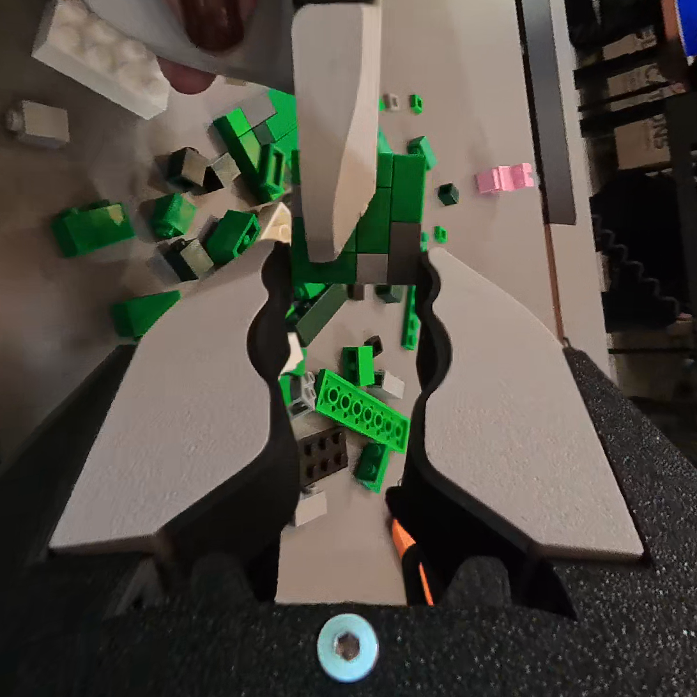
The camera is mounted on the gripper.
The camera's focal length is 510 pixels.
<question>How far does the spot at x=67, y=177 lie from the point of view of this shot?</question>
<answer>approximately 0.128 m</answer>
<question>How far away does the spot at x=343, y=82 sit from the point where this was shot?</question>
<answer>approximately 0.089 m</answer>
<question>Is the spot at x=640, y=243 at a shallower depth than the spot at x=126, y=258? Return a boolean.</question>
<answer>false</answer>
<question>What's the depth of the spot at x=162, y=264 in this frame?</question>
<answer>approximately 0.150 m</answer>
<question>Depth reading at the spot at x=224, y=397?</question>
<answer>approximately 0.083 m</answer>
